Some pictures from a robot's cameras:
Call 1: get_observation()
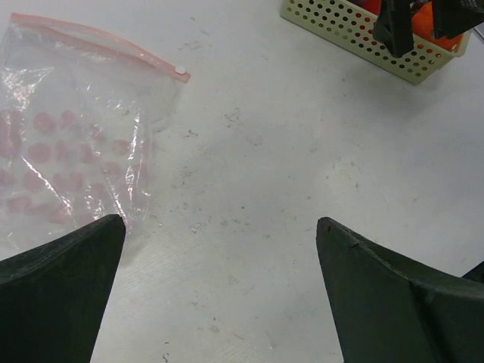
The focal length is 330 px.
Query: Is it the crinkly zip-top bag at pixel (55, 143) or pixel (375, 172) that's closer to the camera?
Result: the crinkly zip-top bag at pixel (55, 143)
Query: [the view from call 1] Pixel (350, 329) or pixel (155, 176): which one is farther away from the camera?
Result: pixel (155, 176)
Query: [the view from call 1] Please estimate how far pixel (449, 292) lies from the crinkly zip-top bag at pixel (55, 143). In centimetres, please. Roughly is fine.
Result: 46 cm
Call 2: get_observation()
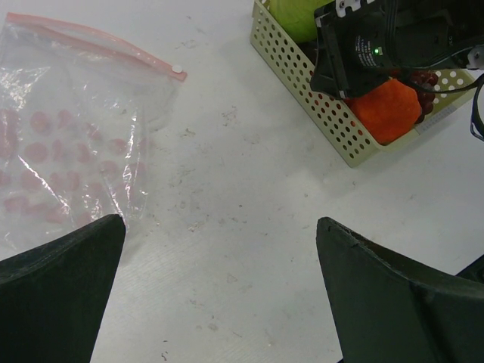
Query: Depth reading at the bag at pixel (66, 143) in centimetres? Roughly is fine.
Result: 43 cm
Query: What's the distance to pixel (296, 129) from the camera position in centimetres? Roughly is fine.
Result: 50 cm
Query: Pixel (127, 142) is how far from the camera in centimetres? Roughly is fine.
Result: 44 cm
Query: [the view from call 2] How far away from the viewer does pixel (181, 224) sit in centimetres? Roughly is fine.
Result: 41 cm
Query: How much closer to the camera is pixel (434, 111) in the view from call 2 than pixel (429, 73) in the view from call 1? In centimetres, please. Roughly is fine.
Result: 7 cm
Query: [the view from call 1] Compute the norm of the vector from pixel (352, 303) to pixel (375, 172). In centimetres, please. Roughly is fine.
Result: 42 cm
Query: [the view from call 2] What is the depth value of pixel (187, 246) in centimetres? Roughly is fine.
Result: 41 cm
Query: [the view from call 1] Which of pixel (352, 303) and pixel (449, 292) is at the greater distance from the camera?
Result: pixel (352, 303)
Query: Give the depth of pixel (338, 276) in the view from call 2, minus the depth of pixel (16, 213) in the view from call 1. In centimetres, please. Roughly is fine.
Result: -26 cm
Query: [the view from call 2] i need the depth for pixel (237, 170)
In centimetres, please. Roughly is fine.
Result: 45 cm
